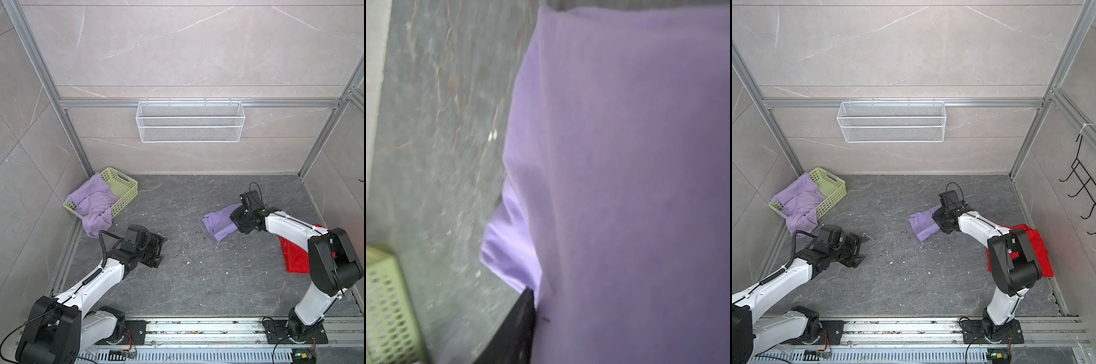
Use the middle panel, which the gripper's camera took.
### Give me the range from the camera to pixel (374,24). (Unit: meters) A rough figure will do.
0.30

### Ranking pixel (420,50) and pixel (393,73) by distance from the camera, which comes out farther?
pixel (393,73)

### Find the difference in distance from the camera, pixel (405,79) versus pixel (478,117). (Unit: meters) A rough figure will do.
0.07

